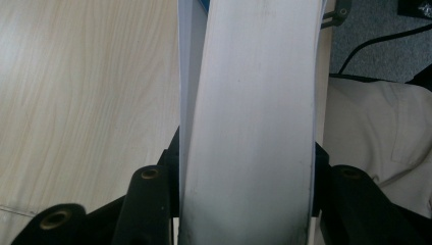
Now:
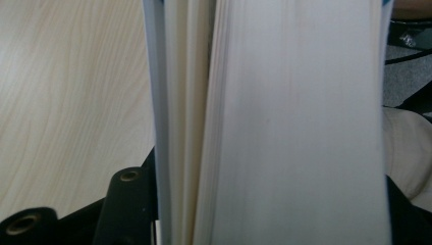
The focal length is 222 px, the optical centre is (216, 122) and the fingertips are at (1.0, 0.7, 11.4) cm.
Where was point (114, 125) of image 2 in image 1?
[130, 105]
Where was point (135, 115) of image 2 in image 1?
[149, 96]
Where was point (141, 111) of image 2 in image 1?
[154, 92]
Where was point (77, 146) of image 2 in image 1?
[99, 126]
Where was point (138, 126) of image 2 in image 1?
[152, 105]
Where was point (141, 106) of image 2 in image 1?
[154, 87]
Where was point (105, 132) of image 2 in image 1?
[122, 112]
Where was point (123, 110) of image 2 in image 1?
[138, 91]
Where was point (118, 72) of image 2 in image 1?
[131, 55]
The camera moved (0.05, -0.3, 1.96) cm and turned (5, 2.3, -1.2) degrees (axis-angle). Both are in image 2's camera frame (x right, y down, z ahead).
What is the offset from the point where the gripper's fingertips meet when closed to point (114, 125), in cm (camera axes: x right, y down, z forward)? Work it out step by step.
Same point in image 1: (130, 105)
Lens distortion: small
Without the rotation = (130, 105) rotated by (-5, -2.3, 1.2) degrees = (120, 122)
Parallax in x = 120 - 114 = 6 px, too small to triangulate
Depth ≈ 28.8 cm
Right of the camera = (x - centre x) × depth / focal length = (114 - 216) × 28.8 / 222 = -13.2 cm
Down from the camera = (y - centre y) × depth / focal length = (125 - 122) × 28.8 / 222 = 0.4 cm
From the fingertips = (right, down, depth) - fingertips = (-13.2, 0.4, 28.8) - (1.0, 0.7, 11.4) = (-14.2, -0.3, 17.4) cm
Between the fingers? no
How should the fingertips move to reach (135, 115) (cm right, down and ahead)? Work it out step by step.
Same point in image 1: (149, 96)
Lens distortion: small
Without the rotation = (149, 96) rotated by (-5, -2.3, 1.2) degrees = (140, 114)
Parallax in x = 140 - 135 = 5 px, too small to triangulate
Depth ≈ 29.2 cm
Right of the camera = (x - centre x) × depth / focal length = (135 - 216) × 29.2 / 222 = -10.7 cm
Down from the camera = (y - centre y) × depth / focal length = (115 - 122) × 29.2 / 222 = -0.9 cm
From the fingertips = (right, down, depth) - fingertips = (-10.7, -0.9, 29.2) - (1.0, 0.7, 11.4) = (-11.7, -1.6, 17.8) cm
Between the fingers? no
